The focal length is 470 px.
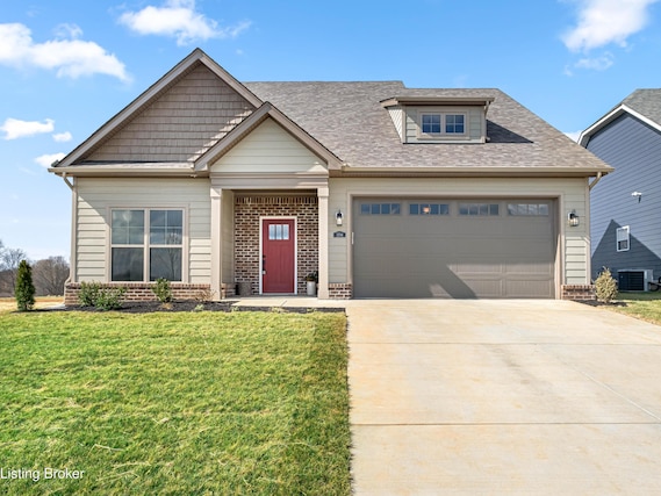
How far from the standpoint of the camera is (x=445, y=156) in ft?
42.4

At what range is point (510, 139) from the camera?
45.4 ft

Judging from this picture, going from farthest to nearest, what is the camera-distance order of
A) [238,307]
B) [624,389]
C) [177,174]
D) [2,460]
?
[177,174], [238,307], [624,389], [2,460]

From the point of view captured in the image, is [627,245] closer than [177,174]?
No

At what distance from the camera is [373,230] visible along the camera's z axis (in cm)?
1258

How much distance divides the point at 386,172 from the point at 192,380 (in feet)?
27.5

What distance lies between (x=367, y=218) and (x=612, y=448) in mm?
9146

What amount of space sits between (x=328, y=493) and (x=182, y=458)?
1.18 meters

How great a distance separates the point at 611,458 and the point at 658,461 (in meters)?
0.33

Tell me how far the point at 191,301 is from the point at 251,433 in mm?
8184

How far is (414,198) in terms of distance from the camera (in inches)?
499

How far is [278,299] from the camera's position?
40.6 feet

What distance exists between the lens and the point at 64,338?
7.39 m

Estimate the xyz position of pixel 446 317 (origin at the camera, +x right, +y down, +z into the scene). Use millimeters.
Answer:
(2265, 1360, 9292)

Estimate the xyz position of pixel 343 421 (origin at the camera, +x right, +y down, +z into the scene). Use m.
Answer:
(0.11, 1.56, 4.29)

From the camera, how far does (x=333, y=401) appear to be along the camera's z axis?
15.5 feet

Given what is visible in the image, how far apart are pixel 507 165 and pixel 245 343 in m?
8.73

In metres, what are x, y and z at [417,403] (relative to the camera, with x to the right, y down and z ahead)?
(0.89, 1.58, 4.84)

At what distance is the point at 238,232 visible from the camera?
13534 millimetres

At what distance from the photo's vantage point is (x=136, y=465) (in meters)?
3.48

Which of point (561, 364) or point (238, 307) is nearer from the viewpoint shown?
point (561, 364)

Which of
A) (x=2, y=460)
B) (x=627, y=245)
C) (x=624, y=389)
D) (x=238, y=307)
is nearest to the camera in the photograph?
(x=2, y=460)

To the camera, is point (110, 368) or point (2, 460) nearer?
point (2, 460)
